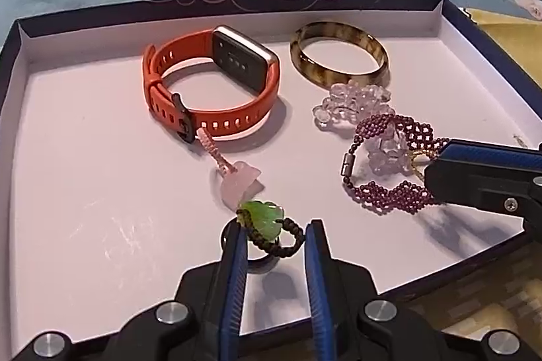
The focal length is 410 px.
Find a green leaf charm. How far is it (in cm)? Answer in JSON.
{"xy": [267, 216], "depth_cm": 13.0}
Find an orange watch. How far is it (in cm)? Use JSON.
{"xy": [234, 51], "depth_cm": 21.0}
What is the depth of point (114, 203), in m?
0.158
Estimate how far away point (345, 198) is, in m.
0.178
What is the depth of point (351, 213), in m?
0.173
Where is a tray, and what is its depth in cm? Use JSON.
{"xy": [87, 216], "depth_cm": 15.2}
